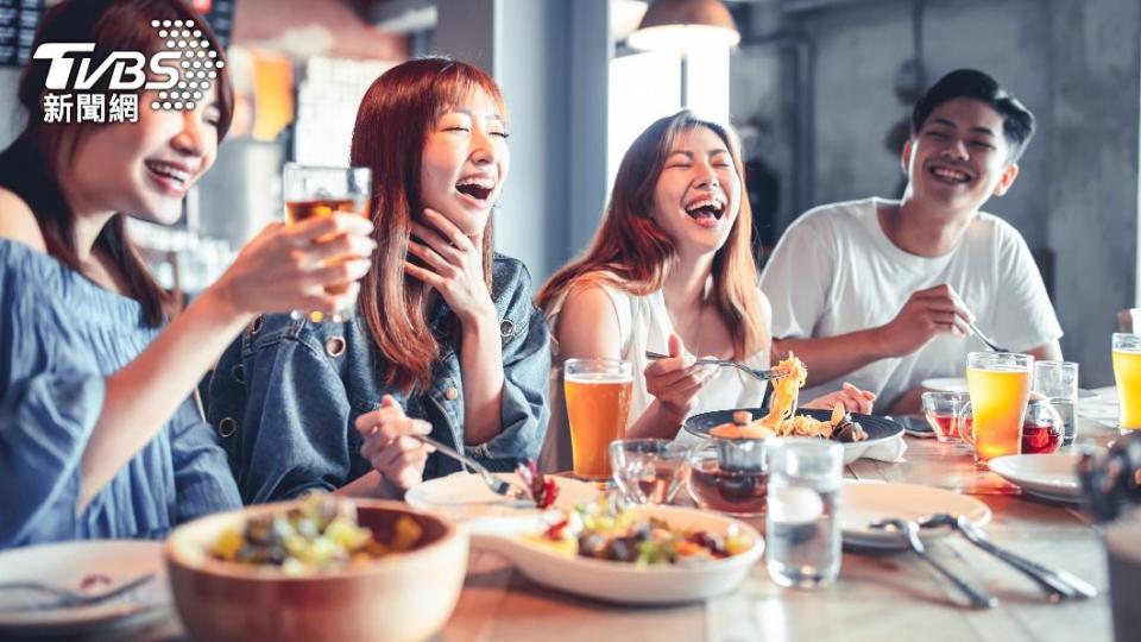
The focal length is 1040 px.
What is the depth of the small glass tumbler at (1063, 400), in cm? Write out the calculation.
Endpoints: (1064, 361), (1064, 445)
True span ≈ 16.7 cm
Span in the image = 445 - 361 = 84 px
Depth = focal length · true span / span in the image = 1040 · 16.7 / 84 = 206.8 cm
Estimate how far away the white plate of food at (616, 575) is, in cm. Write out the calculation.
Endpoints: (471, 544), (765, 544)
True span ≈ 31.3 cm
Span in the image = 765 - 471 = 294 px
Depth = focal length · true span / span in the image = 1040 · 31.3 / 294 = 110.7 cm
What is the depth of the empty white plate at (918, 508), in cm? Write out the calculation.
Endpoints: (839, 513), (989, 523)
True span ≈ 20.4 cm
Span in the image = √((989 - 839)² + (523 - 513)²) = 150 px
Depth = focal length · true span / span in the image = 1040 · 20.4 / 150 = 141.4 cm
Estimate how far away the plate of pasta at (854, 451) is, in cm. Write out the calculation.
Endpoints: (688, 418), (907, 447)
True span ≈ 39.3 cm
Span in the image = √((907 - 688)² + (447 - 418)²) = 221 px
Depth = focal length · true span / span in the image = 1040 · 39.3 / 221 = 184.9 cm
